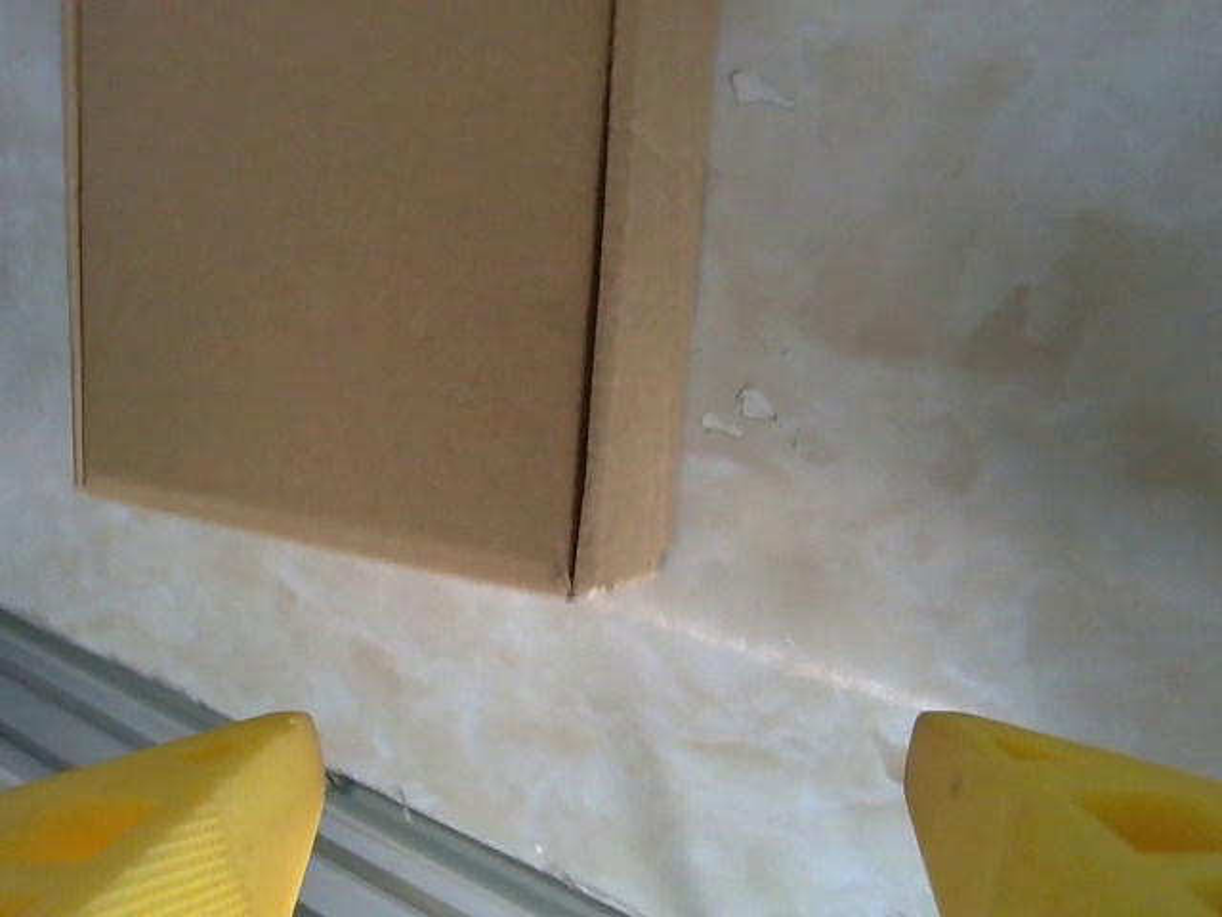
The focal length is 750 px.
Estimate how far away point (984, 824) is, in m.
0.077
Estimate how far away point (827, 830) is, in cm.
18.2
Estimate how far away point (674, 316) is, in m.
0.167
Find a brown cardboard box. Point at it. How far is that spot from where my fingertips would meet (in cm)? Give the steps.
Where the fingertips would meet: pixel (616, 750), depth ≈ 9.3 cm
Brown cardboard box: pixel (384, 247), depth ≈ 15.1 cm
Forward = object depth - fingertip depth = 15.1 - 9.3 = 5.8 cm
Right of the fingertips ≈ -4.6 cm
Down from the fingertips ≈ -7.9 cm
Straight-line distance = √(forward² + right² + down²) = √(5.8² + (-4.6)² + (-7.9)²) = 10.8 cm
